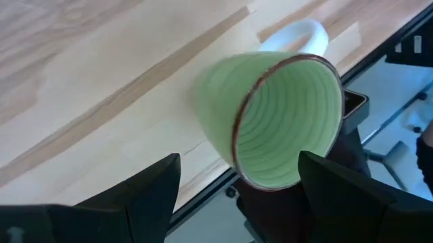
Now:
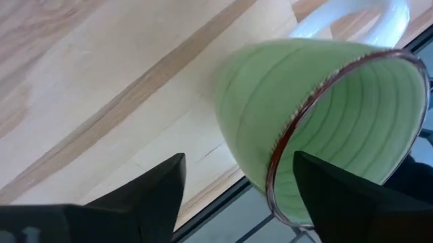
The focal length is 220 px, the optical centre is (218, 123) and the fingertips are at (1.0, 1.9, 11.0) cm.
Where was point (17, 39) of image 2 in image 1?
[42, 38]
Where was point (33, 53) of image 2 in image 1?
[52, 51]
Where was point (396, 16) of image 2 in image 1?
[319, 36]
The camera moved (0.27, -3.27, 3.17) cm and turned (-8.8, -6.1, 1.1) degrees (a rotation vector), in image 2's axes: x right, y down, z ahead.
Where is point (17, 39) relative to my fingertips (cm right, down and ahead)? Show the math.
Match in image 1: (42, 38)
Lens distortion: small
Without the rotation = (42, 38) rotated by (8.8, 6.1, -1.1) degrees = (65, 8)
Shift in x = 65 - 17 = 48 px
Pixels from centre = 65 - 218 = -153 px
Depth = (focal length × move right - pixels from centre × move ahead) / shift = (220 × 0.27 - (-153) × 3.17) / 48 = (59.4 - (-485.01)) / 48 = 544.41 / 48 = 11.3 cm
Right of the camera ≈ -10.5 cm
Down from the camera ≈ -4.4 cm
Offset = (right, down, depth) - fingertips = (-10.5, -4.4, 11.3) - (1.0, 1.9, 11.0) = (-11.5, -6.3, 0.3) cm
Between the fingers? no
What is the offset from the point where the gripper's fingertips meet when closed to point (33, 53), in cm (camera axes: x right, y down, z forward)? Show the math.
Match in image 1: (52, 51)
Lens distortion: small
Without the rotation = (52, 51) rotated by (8.8, 6.1, -1.1) degrees = (76, 21)
Shift in x = 76 - 33 = 43 px
Pixels from centre = 76 - 218 = -142 px
Depth = (focal length × move right - pixels from centre × move ahead) / shift = (220 × 0.27 - (-142) × 3.17) / 43 = (59.4 - (-450.14)) / 43 = 509.54 / 43 = 11.8 cm
Right of the camera ≈ -10.1 cm
Down from the camera ≈ -3.8 cm
Offset = (right, down, depth) - fingertips = (-10.1, -3.8, 11.8) - (1.0, 1.9, 11.0) = (-11.1, -5.7, 0.8) cm
Between the fingers? no
